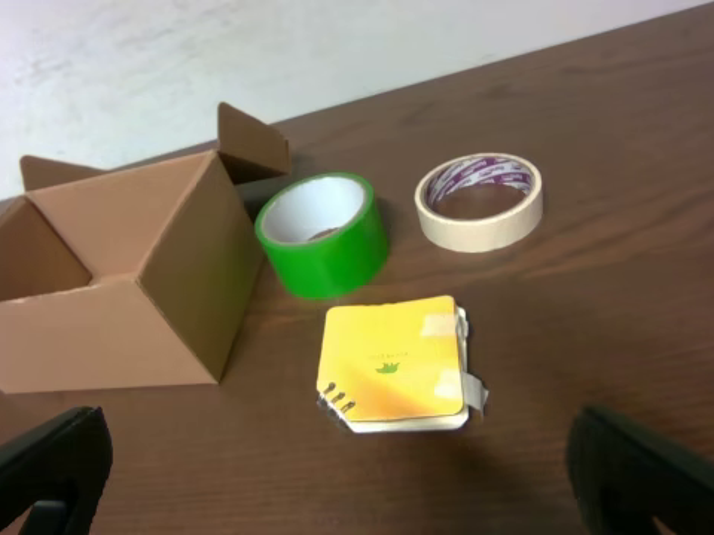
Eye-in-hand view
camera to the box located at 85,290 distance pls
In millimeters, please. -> The depth is 254 mm.
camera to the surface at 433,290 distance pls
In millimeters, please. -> The depth is 322 mm.
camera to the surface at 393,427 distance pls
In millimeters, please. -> The depth is 250 mm.
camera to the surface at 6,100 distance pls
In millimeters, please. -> The depth is 595 mm.
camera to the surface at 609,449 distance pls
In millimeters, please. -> The depth is 83 mm.
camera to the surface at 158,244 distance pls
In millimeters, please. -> The depth is 270 mm.
